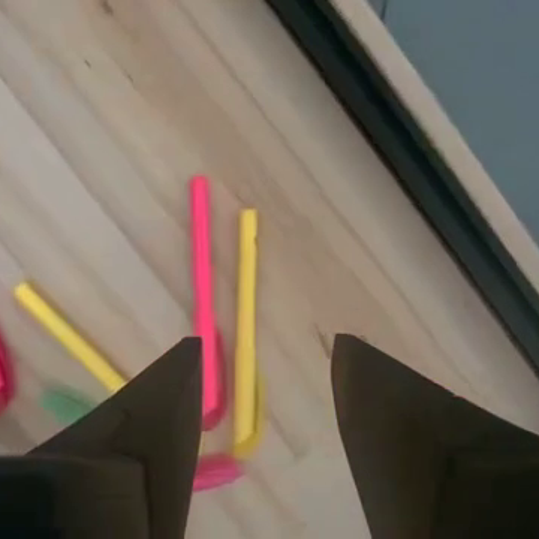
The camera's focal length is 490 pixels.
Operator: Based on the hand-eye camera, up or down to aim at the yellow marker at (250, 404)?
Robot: It has to go down to point at the yellow marker at (250, 404).
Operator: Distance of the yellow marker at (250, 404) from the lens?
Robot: About 26.6 cm from the camera.
